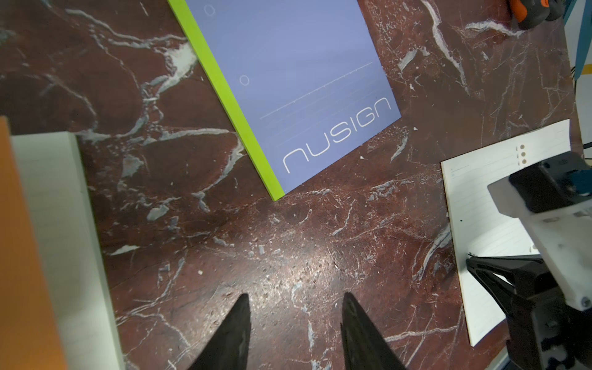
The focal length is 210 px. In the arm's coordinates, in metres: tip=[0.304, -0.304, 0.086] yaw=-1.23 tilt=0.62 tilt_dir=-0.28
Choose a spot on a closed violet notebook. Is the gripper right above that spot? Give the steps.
Closed violet notebook: pixel (297, 79)
Going straight down, the gripper lands at: (260, 256)
Gap right in the image ≈ 0.030 m
Gap up in the image ≈ 0.132 m
Image right, in the arm's axes = (cos(yaw), sin(yaw)) = (cos(-1.23), sin(-1.23)) = (0.334, -0.942)
Image up, in the arm's axes = (-sin(yaw), cos(yaw)) = (0.942, 0.334)
Move = gap right * image right + gap up * image up = 0.030 * (0.334, -0.942) + 0.132 * (0.942, 0.334) = (0.134, 0.016) m
New position = tip + move = (0.304, -0.304) + (0.134, 0.016) = (0.438, -0.288) m
Length of the move = sqrt(0.134^2 + 0.016^2) = 0.135 m
Lined up (within 0.02 m)? 0.135 >= 0.02, so no
